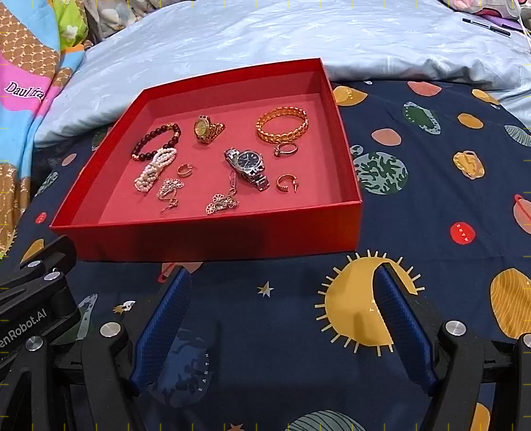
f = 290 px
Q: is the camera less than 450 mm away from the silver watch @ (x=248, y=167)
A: Yep.
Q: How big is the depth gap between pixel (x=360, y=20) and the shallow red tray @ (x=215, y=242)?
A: Estimated 287 mm.
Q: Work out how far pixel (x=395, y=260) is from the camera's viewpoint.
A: The camera is 181 mm from pixel (x=395, y=260).
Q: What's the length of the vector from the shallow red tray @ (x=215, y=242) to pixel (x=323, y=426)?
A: Around 131 mm.
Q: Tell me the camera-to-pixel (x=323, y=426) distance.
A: That's 126 mm.
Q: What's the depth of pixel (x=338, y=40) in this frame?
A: The depth is 390 mm.
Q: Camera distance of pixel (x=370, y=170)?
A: That's 239 mm.
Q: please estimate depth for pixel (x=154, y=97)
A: Depth: 351 mm.
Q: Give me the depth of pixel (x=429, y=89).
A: It's 310 mm away.
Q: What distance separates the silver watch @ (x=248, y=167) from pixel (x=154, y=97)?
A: That's roughly 209 mm.
